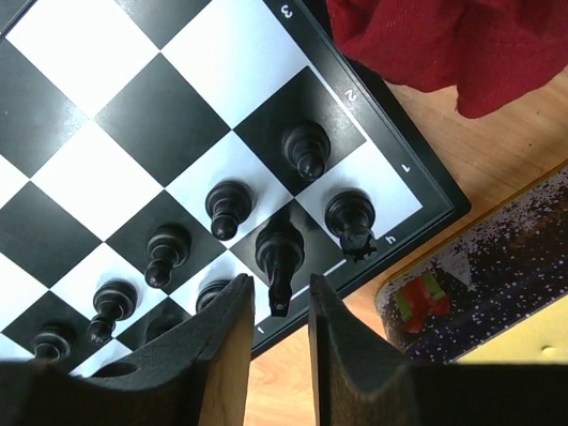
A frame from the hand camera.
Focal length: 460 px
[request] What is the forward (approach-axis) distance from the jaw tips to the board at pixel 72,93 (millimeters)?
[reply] 40
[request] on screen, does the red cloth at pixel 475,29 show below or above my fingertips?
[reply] above
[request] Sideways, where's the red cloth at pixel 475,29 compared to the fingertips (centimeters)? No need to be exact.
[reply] 5 right
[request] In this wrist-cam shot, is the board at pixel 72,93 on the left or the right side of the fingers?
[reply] left
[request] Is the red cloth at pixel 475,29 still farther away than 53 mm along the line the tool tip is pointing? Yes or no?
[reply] no
